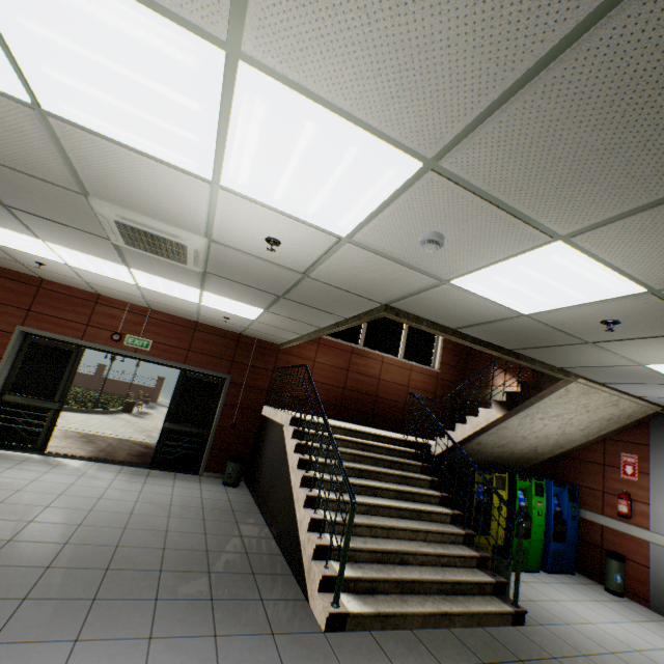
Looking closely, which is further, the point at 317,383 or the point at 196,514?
the point at 317,383

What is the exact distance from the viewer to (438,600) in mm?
3822

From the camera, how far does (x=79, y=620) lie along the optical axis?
2615 mm

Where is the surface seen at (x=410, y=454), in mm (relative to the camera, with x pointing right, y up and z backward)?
(1511, -2371, -6402)

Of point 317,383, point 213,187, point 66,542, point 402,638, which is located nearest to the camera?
point 213,187

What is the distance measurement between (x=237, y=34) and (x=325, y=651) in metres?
4.24

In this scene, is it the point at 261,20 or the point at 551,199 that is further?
the point at 551,199

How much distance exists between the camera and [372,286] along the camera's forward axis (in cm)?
340

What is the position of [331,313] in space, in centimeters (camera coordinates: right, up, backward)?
(-1, 26, -470)

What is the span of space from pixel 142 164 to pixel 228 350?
6036mm

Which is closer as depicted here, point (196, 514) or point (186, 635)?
point (186, 635)

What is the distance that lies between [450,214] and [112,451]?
8759mm

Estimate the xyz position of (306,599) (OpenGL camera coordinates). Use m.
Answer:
(-0.27, -2.88, -3.58)

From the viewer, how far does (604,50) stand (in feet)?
3.51

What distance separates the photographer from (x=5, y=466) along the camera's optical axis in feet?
17.8

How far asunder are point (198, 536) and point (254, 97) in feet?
16.5

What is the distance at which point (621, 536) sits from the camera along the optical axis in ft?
19.7

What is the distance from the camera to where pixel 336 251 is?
282 centimetres

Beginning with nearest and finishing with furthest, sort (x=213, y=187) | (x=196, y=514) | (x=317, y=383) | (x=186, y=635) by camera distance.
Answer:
(x=213, y=187), (x=186, y=635), (x=196, y=514), (x=317, y=383)

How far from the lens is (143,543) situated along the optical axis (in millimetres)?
3990

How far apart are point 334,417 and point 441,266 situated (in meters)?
6.73

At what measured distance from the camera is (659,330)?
116 inches

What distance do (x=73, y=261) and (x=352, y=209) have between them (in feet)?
16.0
